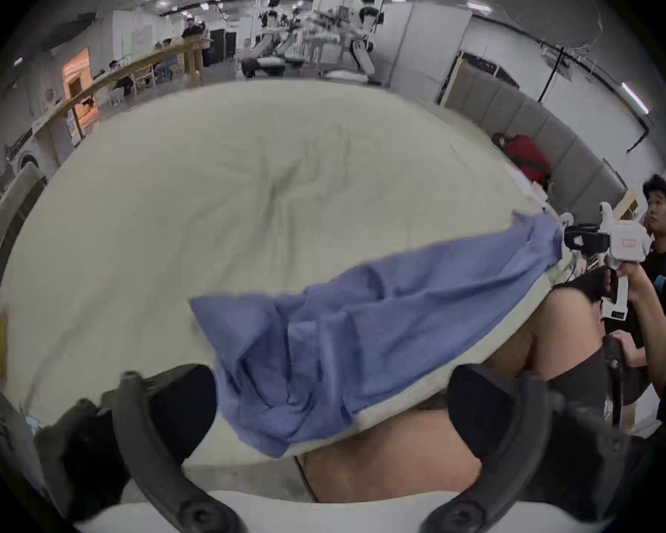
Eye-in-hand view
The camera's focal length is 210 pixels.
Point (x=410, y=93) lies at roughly 223 centimeters from the camera.
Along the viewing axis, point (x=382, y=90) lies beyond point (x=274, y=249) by 61 centimeters.
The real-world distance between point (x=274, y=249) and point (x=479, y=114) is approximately 134 centimeters.
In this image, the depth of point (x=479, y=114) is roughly 77 centimeters.
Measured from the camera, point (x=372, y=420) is 13 centimeters away.
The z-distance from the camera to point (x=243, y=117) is 37 centimeters.
